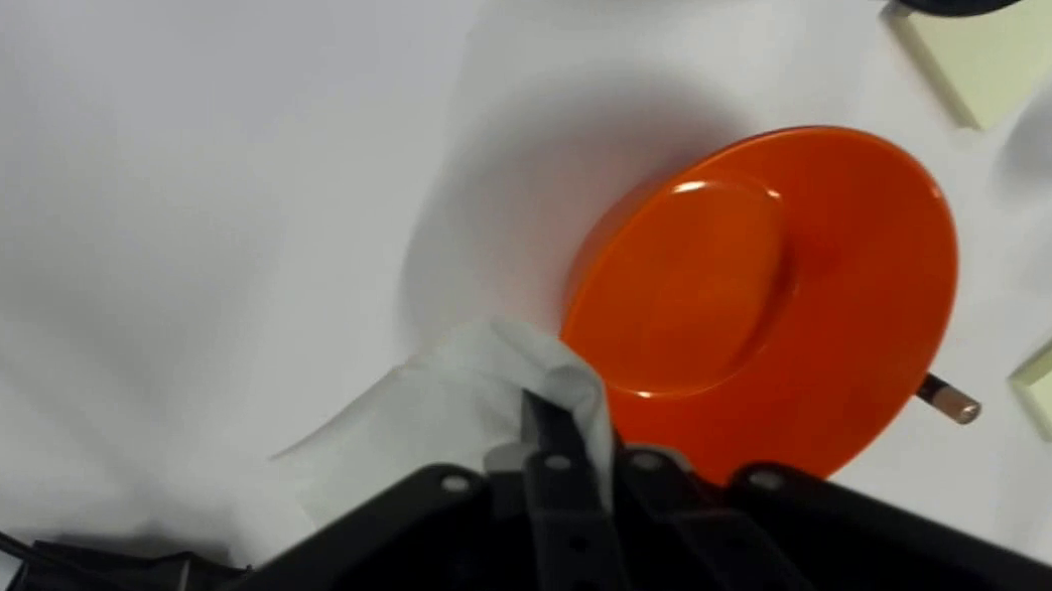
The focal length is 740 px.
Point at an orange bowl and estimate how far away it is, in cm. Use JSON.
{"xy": [762, 286], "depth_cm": 36.2}
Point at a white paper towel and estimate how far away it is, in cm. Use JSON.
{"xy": [435, 414], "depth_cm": 16.5}
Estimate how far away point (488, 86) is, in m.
0.300
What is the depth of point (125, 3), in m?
0.257
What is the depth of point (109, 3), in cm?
25.6
